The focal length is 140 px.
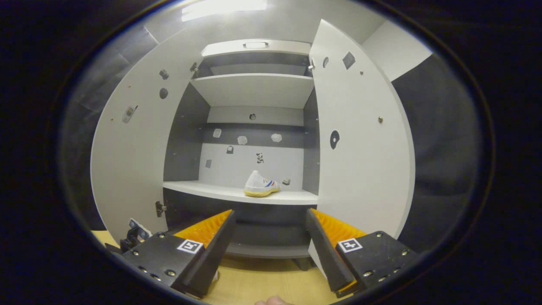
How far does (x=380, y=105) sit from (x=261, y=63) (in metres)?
0.588

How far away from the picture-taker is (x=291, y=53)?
44.1 centimetres

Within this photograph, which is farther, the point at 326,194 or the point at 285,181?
the point at 285,181

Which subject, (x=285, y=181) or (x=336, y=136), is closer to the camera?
(x=336, y=136)

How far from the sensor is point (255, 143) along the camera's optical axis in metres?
0.644

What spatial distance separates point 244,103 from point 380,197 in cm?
68.7

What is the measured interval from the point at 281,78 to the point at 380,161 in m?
0.457

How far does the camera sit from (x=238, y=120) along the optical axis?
0.665 meters

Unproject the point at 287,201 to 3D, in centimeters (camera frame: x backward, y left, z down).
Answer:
(-32.5, -4.1, 14.2)

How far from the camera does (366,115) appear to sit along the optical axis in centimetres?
15.9

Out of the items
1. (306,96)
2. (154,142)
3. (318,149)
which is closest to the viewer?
(154,142)

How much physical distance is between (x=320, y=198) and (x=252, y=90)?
51.8 cm

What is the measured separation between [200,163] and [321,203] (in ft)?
1.922

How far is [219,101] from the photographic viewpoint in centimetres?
62.2

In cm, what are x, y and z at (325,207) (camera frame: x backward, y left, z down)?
(-27.1, -12.3, 14.2)

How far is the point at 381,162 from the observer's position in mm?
127

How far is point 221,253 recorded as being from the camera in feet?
0.254

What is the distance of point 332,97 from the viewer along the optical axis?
27.1 cm

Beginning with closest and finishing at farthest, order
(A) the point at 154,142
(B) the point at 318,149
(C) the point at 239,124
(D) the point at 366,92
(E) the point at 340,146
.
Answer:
1. (D) the point at 366,92
2. (E) the point at 340,146
3. (A) the point at 154,142
4. (B) the point at 318,149
5. (C) the point at 239,124

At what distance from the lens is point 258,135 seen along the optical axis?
0.650 m

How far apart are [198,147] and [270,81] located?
0.471 m

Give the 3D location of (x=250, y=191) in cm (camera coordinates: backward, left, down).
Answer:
(-33.1, 5.0, 11.2)
